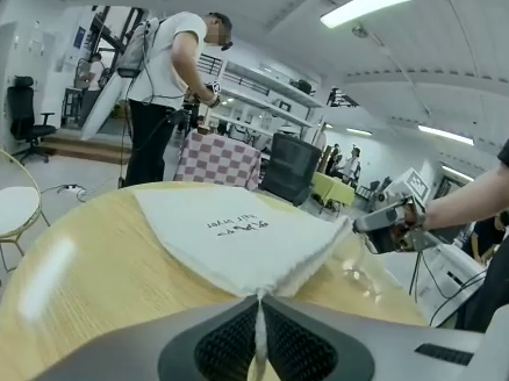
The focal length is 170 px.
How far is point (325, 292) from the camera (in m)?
0.226
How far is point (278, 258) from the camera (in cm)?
23.6
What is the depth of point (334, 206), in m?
3.875
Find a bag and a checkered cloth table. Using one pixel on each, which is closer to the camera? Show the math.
Bag: at (233, 232), depth ≈ 26.4 cm
Checkered cloth table: at (220, 160), depth ≈ 142.5 cm
Compare the depths: 26.4 < 142.5
Closer: bag
